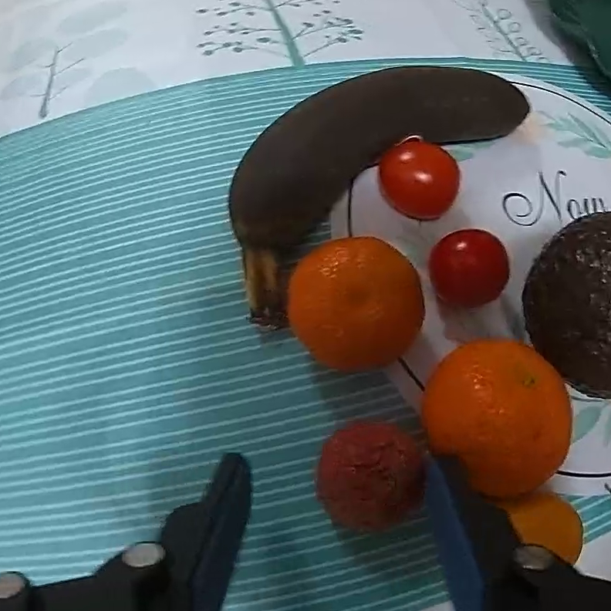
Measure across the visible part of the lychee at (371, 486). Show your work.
Real span ≈ 2.9 cm
Edge pixels: (371, 421), (371, 531)
Span in pixels = 531 − 421 = 110 px
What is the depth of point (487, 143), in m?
0.19
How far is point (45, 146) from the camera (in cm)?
17.2
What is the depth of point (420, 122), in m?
0.16
